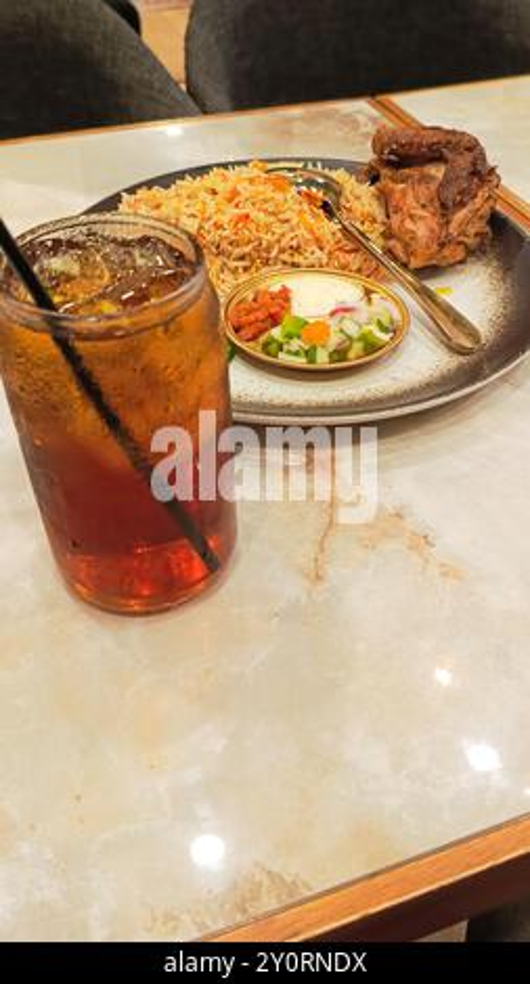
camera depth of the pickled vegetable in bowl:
32 inches
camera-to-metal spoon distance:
34 inches
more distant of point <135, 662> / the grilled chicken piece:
the grilled chicken piece
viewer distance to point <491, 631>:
26 inches
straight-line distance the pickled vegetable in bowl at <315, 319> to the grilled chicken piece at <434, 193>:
5 inches
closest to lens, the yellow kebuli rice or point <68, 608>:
point <68, 608>
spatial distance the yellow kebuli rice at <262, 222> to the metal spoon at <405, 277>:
4 inches
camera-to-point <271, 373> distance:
32 inches
